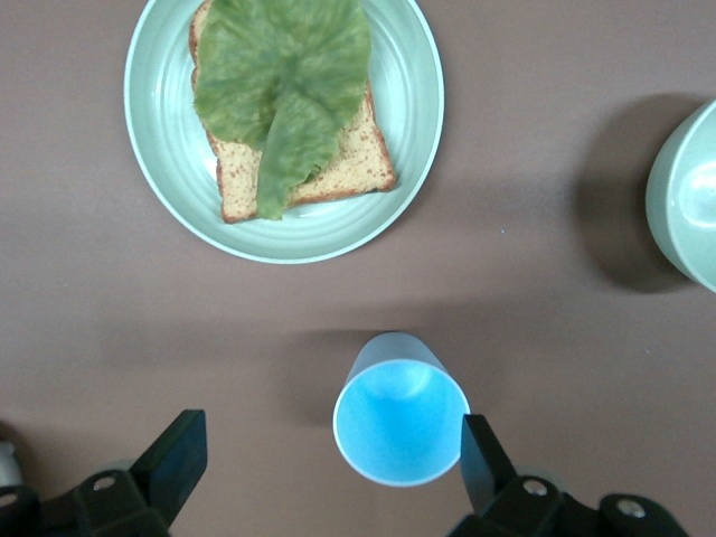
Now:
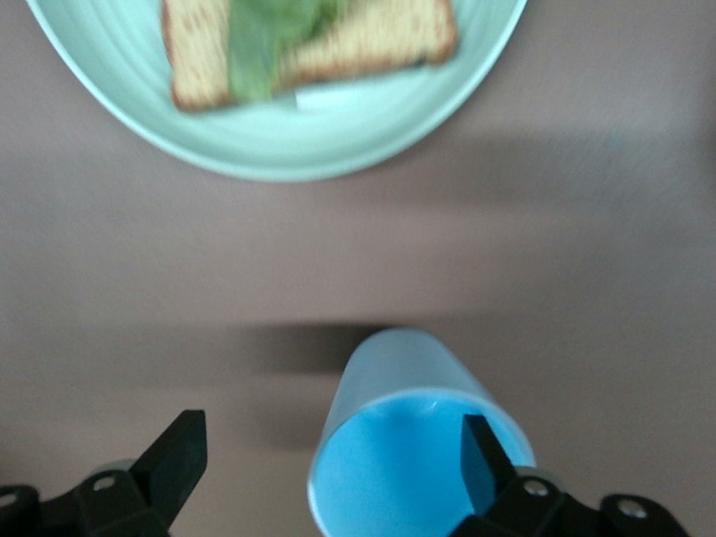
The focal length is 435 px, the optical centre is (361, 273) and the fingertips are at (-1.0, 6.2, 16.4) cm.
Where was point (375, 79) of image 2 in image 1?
[347, 200]
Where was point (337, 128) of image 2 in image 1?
[324, 229]
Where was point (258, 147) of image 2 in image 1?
[274, 242]
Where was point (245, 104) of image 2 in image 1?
[266, 218]
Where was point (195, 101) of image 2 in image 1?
[235, 216]
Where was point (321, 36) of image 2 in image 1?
[312, 181]
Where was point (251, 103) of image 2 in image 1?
[269, 214]
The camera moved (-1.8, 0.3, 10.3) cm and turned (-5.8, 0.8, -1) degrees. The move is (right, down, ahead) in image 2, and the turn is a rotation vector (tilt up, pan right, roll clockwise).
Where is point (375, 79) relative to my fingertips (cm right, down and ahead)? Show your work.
In image 1: (347, 200)
Lens distortion: small
With the camera's turn undone = (347, 200) rotated by (5.8, -0.8, 1) degrees = (342, 153)
Parallax in y = 153 - 79 = 74 px
Pixels from centre = 153 - 273 = -120 px
Depth = (focal length × move down - pixels from centre × move ahead) / parallax = (435 × 0.3 - (-120) × 10.3) / 74 = (130.5 - (-1236)) / 74 = 1366.5 / 74 = 18.5 cm
Right of the camera = (x - centre x) × depth / focal length = (375 - 361) × 18.5 / 435 = 0.6 cm
Down from the camera = (y - centre y) × depth / focal length = (79 - 273) × 18.5 / 435 = -8.3 cm
Offset = (right, down, depth) - fingertips = (0.6, -8.3, 18.5) - (-1.0, 6.2, 16.4) = (1.6, -14.5, 2.1) cm
Between the fingers? no
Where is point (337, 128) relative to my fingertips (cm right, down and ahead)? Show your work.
In image 1: (324, 229)
Lens distortion: small
With the camera's turn undone = (324, 229) rotated by (5.8, -0.8, 1) degrees = (318, 183)
Parallax in y = 183 - 128 = 55 px
Pixels from centre = 183 - 273 = -90 px
Depth = (focal length × move down - pixels from centre × move ahead) / parallax = (435 × 0.3 - (-90) × 10.3) / 55 = (130.5 - (-927)) / 55 = 1057.5 / 55 = 19.2 cm
Right of the camera = (x - centre x) × depth / focal length = (337 - 361) × 19.2 / 435 = -1.1 cm
Down from the camera = (y - centre y) × depth / focal length = (128 - 273) × 19.2 / 435 = -6.4 cm
Offset = (right, down, depth) - fingertips = (-1.1, -6.4, 19.2) - (-1.0, 6.2, 16.4) = (-0.1, -12.6, 2.8) cm
Between the fingers? no
